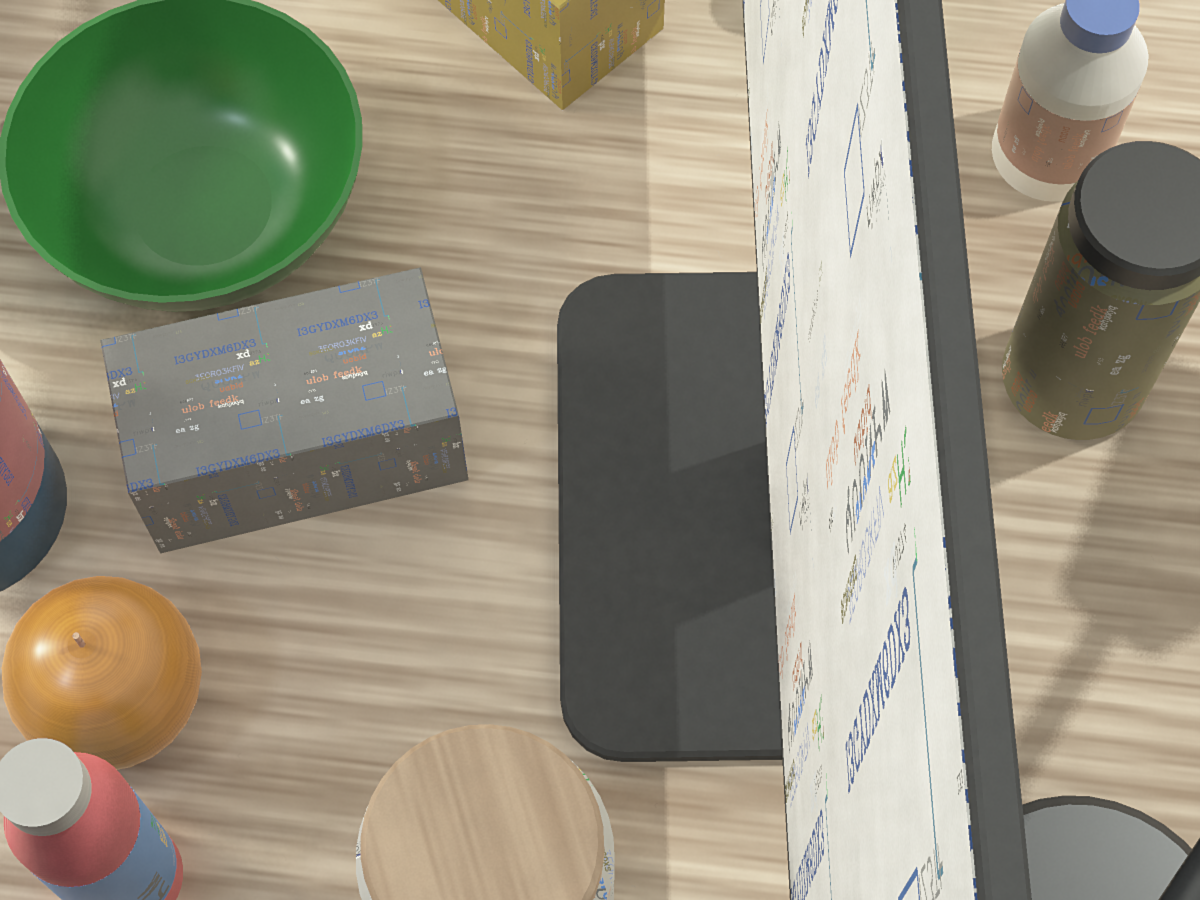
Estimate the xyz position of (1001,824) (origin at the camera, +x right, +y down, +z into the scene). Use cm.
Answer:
(7.0, 6.6, 36.7)

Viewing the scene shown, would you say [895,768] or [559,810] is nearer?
[895,768]

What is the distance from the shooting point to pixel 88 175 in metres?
0.94

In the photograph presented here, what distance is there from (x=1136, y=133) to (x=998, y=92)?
66 millimetres

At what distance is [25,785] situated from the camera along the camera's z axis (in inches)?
27.33

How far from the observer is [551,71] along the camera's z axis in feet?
3.11

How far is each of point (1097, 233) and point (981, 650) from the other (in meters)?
0.42

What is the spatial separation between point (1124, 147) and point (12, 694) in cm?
46.9

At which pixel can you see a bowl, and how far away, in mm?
(181, 152), 955 mm

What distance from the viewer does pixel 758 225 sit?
2.671ft

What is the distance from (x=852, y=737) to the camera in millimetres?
542

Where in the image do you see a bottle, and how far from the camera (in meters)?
(1069, 94), 0.876 meters

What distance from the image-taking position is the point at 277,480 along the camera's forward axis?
84.3cm

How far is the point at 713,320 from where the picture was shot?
2.994 ft

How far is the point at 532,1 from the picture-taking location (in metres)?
0.91

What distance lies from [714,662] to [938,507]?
452 millimetres

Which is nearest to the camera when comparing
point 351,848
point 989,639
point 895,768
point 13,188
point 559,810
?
point 989,639

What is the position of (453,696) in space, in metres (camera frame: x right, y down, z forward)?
(-0.060, 0.101, 0.853)

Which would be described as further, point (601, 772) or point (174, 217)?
point (174, 217)
